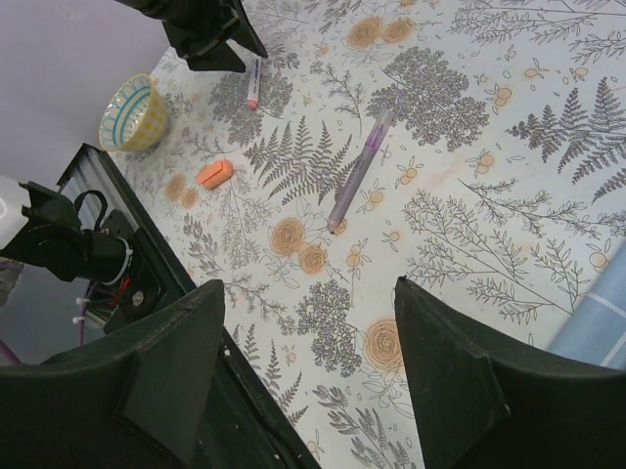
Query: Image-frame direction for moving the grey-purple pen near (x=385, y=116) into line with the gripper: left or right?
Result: left
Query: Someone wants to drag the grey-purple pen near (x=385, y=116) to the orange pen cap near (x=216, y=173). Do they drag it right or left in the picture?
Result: left
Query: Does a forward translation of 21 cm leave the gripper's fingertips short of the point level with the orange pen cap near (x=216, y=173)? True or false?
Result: true
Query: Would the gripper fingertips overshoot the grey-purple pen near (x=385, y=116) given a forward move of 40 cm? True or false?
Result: true
